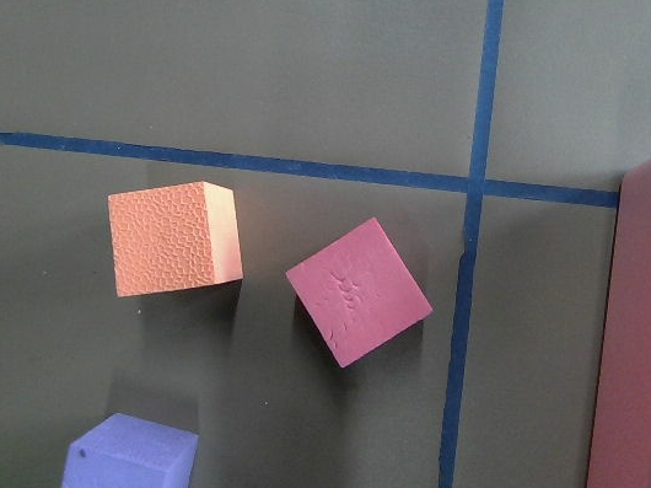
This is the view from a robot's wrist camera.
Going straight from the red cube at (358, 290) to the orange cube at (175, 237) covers 10.9 cm.
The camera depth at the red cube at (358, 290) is 31.5 cm.
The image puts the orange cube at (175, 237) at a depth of 32.8 cm.
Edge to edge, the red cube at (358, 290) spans 6.0 cm.
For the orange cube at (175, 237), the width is 7.9 cm.
